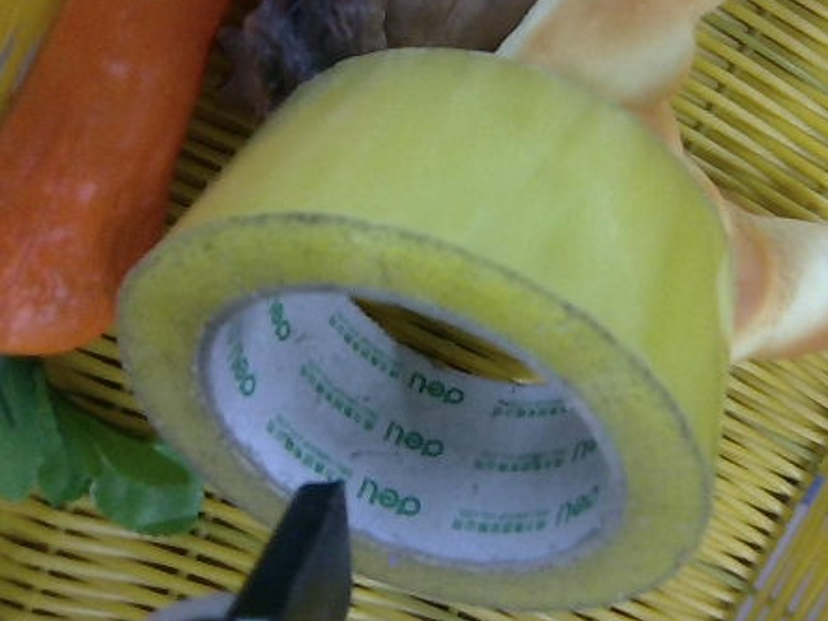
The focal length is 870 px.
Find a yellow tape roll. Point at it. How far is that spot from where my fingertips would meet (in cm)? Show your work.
Where the fingertips would meet: at (606, 496), depth ≈ 16.0 cm
Yellow tape roll: at (445, 296), depth ≈ 12.9 cm
Ahead = object depth − fingertip depth = 12.9 − 16.0 = -3.1 cm
Right of the fingertips ≈ -2.6 cm
Down from the fingertips ≈ -4.1 cm
Distance = √(ahead² + right² + down²) = √((-3.1)² + (-2.6)² + (-4.1)²) = 5.8 cm
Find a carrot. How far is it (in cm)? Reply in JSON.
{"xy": [62, 202], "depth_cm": 17.7}
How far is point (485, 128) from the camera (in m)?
0.138
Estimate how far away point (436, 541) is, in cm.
18.4
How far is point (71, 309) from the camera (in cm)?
18.0
